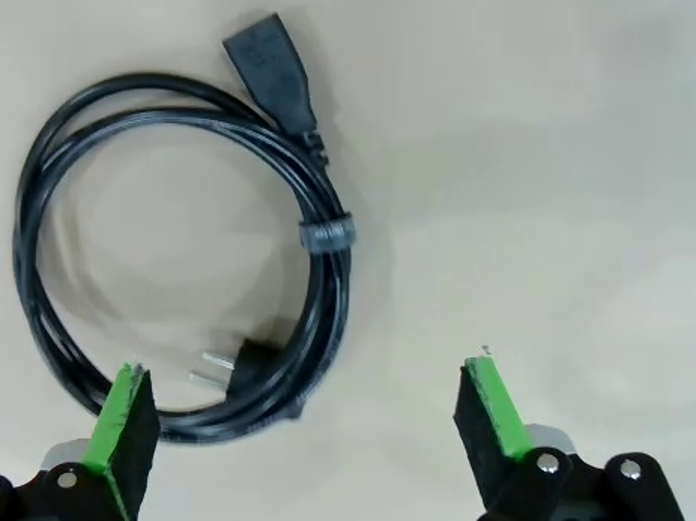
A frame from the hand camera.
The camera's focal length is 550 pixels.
What's the z-distance of point (516,383) from the camera?
A. 10.8 inches
B. 22.0 inches
Answer: A
What's the z-distance of point (656,119) from the camera?
A. 17.6 inches
B. 8.5 inches
Answer: B
What's the z-distance of point (582,497) from the camera?
A. 2.2 inches
B. 3.7 inches
Answer: B
What's the z-distance of point (376,0) from the camera?
A. 3.4 inches
B. 16.3 inches
C. 7.5 inches
D. 35.4 inches
Answer: C
What's the z-distance of point (627,110) from the camera?
A. 8.5 inches
B. 18.4 inches
Answer: A
